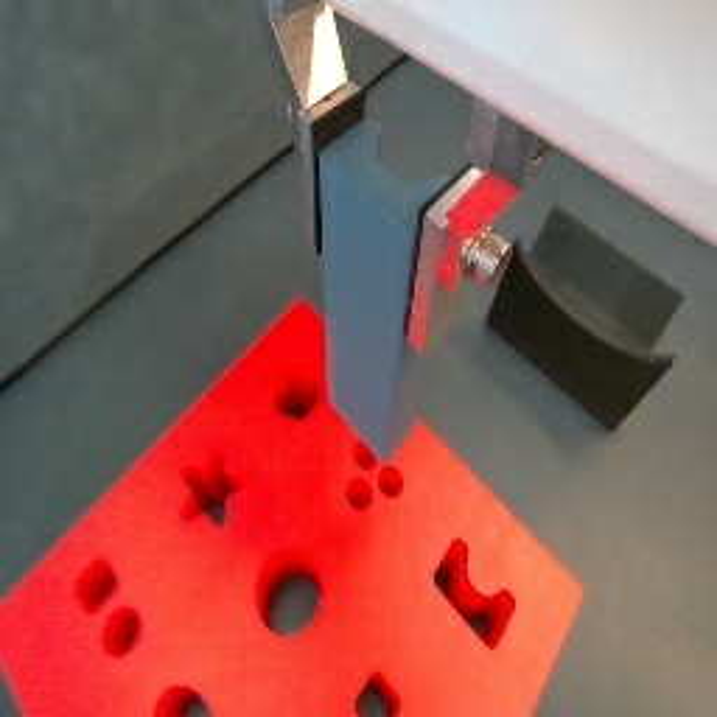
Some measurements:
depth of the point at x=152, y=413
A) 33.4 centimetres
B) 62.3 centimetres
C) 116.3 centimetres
A

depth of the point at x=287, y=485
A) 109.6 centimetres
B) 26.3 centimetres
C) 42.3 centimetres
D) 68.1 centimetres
B

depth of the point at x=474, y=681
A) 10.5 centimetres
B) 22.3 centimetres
B

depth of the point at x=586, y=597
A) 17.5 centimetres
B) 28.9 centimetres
B

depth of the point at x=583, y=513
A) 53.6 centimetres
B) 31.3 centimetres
B

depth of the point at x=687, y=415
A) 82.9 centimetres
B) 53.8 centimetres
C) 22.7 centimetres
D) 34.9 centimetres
D

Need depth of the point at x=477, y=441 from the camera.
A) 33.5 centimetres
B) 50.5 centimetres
A

